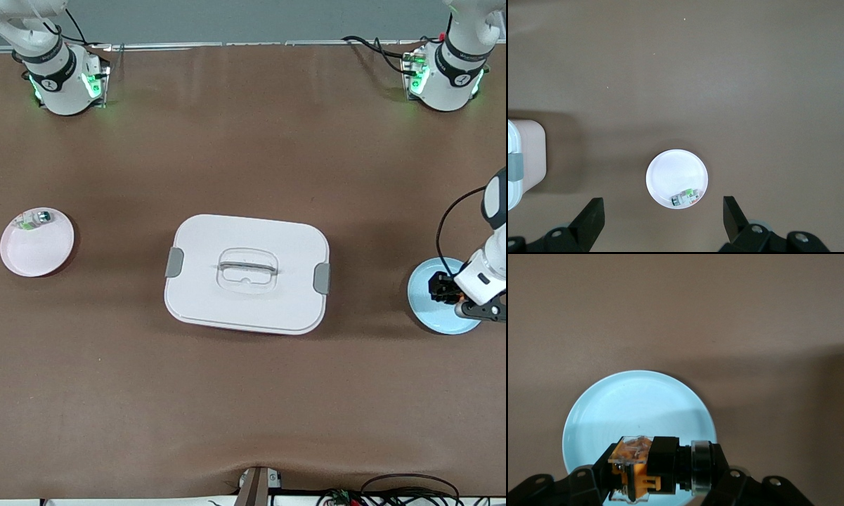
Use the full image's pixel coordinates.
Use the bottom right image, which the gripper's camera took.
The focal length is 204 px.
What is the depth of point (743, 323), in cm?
25.9
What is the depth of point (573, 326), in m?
0.248
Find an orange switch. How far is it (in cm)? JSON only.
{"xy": [649, 467], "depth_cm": 12.1}
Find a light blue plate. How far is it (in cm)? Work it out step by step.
Pixel: (639, 406)
Edge pixels: (563, 429), (700, 400)
Span in pixels = sqrt((700 - 563)**2 + (429 - 400)**2) = 140 px
Real span ~ 16.6 cm
Depth = focal length * real span / span in pixels = 204 * 16.6 / 140 = 24.2 cm
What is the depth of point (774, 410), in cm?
27.1
